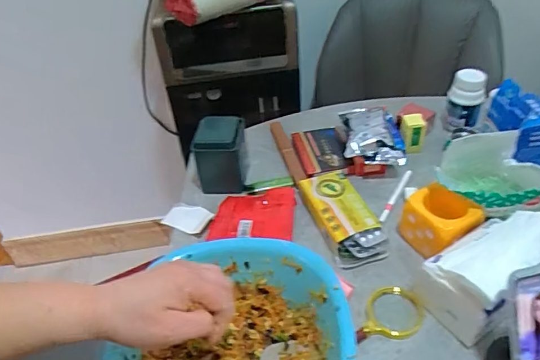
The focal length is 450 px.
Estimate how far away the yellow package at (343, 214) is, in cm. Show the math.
Endpoints: (320, 175), (367, 263)
Actual span ≈ 15.2 cm
Span in the image = √((367 - 320)² + (263 - 175)²) = 100 px
Depth = focal length × actual span / span in the image = 450 × 15.2 / 100 = 68.4 cm
